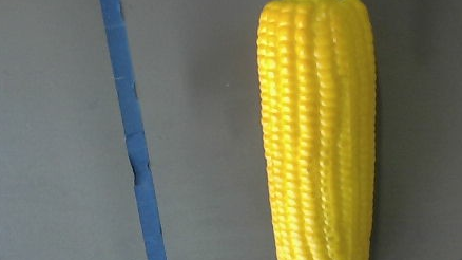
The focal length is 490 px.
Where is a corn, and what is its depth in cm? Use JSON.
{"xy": [315, 34], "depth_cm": 19.6}
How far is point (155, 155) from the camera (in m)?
0.248
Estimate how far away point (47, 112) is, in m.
0.244
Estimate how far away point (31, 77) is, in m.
0.240
